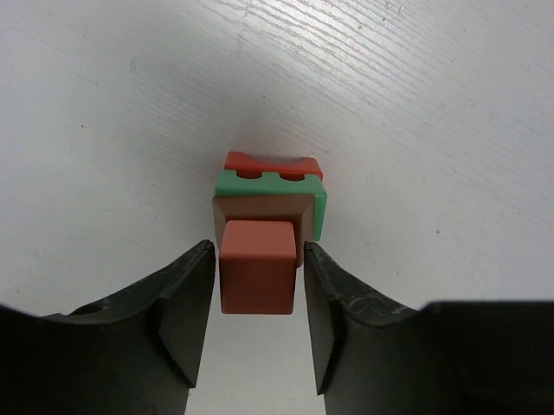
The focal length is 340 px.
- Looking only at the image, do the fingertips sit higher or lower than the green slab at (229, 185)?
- In the image, the fingertips appear lower than the green slab at (229, 185).
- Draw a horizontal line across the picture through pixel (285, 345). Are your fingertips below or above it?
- The fingertips appear above pixel (285, 345) in the picture.
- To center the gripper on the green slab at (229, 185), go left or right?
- left
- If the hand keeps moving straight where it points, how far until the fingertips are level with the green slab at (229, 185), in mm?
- Approximately 39 millimetres.
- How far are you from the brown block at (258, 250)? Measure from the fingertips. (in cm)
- I'd put it at 1.9 centimetres.
